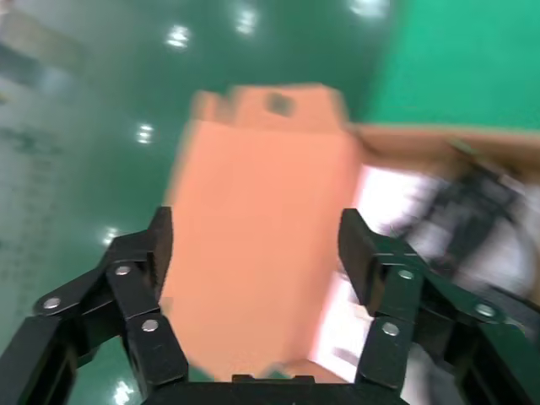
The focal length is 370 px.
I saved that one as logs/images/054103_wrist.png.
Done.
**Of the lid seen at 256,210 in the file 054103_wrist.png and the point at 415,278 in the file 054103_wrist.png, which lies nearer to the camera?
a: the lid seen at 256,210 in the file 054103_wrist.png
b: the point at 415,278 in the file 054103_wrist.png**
b

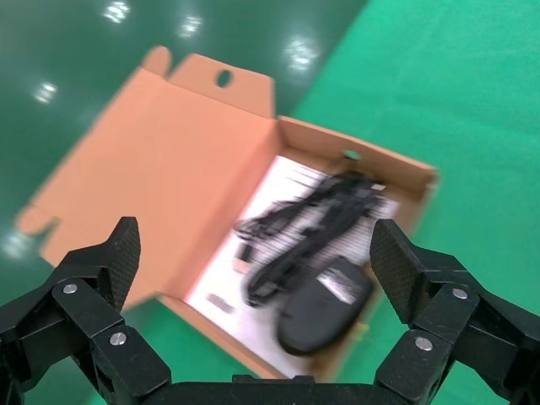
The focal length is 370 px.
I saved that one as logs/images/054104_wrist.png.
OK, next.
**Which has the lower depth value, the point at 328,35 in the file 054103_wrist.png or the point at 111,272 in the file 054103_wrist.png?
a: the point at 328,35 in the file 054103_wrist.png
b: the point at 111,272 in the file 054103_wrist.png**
b

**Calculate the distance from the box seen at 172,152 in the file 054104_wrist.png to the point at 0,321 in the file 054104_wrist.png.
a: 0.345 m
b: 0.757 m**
a

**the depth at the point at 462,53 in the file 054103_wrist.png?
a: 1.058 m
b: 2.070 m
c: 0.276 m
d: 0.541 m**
c

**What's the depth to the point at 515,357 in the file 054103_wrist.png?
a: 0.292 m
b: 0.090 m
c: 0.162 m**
b

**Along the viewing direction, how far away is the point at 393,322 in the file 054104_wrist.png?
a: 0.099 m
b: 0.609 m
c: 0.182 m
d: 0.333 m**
d

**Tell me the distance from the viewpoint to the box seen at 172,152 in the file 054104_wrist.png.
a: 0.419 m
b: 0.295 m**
a

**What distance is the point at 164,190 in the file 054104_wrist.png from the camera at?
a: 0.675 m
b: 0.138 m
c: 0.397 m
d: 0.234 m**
c

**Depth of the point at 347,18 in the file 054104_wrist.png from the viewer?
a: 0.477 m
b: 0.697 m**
a

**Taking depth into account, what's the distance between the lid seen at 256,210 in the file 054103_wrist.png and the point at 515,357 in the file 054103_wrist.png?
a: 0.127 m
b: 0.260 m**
b

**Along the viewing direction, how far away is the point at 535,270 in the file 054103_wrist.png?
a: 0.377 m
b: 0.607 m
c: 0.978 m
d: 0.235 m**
d

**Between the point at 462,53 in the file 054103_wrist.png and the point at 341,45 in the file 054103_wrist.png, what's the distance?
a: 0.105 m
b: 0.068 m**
a

